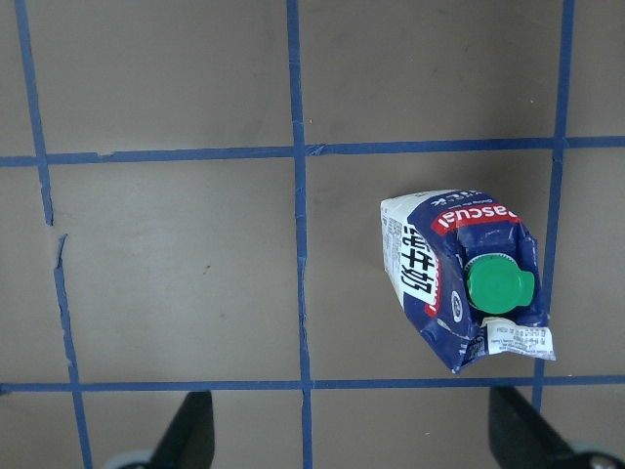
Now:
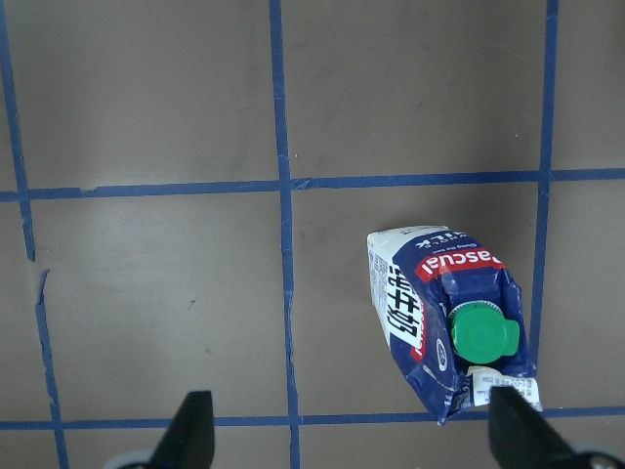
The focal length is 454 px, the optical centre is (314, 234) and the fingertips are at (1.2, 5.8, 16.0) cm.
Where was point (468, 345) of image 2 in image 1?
[484, 296]
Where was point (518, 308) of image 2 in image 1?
[533, 259]
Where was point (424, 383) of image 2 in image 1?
[438, 336]
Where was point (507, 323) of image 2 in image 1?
[522, 275]
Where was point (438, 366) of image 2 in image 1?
[453, 318]
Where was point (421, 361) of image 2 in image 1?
[435, 315]
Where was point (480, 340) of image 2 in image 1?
[496, 291]
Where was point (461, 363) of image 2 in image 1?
[476, 314]
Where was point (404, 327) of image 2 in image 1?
[418, 285]
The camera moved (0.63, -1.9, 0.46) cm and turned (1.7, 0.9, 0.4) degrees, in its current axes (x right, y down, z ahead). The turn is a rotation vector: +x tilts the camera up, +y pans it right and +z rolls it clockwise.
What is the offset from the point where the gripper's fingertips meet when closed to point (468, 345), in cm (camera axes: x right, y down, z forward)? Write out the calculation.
In image 1: (484, 296)
Lens distortion: small
Corrected for the turn = (484, 296) rotated by (-1.7, -0.9, -0.4) degrees = (477, 308)
Parallax in y = 308 − 345 = -37 px
Pixels from centre = 308 − 234 = 74 px
Depth = (focal length × move down − pixels from centre × move ahead) ÷ parallax = (454 × (-1.9) − 74 × 0.46) ÷ (-37) = (-862.6 − 34.04) ÷ (-37) = -896.64 ÷ (-37) = 24.2 cm
Right of the camera = (x − centre x) × depth ÷ focal length = (468 − 314) × 24.2 ÷ 454 = 8.2 cm
Down from the camera = (y − centre y) × depth ÷ focal length = (345 − 234) × 24.2 ÷ 454 = 5.9 cm
Offset = (right, down, depth) − fingertips = (8.2, 5.9, 24.2) − (1.2, 5.8, 16.0) = (7.0, 0.1, 8.2) cm
Between the fingers? no
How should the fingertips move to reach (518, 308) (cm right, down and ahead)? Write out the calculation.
In image 1: (533, 259)
Lens distortion: small
Corrected for the turn = (533, 259) rotated by (-1.7, -0.9, -0.4) degrees = (525, 271)
Parallax in y = 271 − 308 = -37 px
Pixels from centre = 271 − 234 = 37 px
Depth = (focal length × move down − pixels from centre × move ahead) ÷ parallax = (454 × (-1.9) − 37 × 0.46) ÷ (-37) = (-862.6 − 17.02) ÷ (-37) = -879.62 ÷ (-37) = 23.8 cm
Right of the camera = (x − centre x) × depth ÷ focal length = (518 − 314) × 23.8 ÷ 454 = 10.7 cm
Down from the camera = (y − centre y) × depth ÷ focal length = (308 − 234) × 23.8 ÷ 454 = 3.9 cm
Offset = (right, down, depth) − fingertips = (10.7, 3.9, 23.8) − (1.2, 5.8, 16.0) = (9.5, -1.9, 7.8) cm
Between the fingers? no
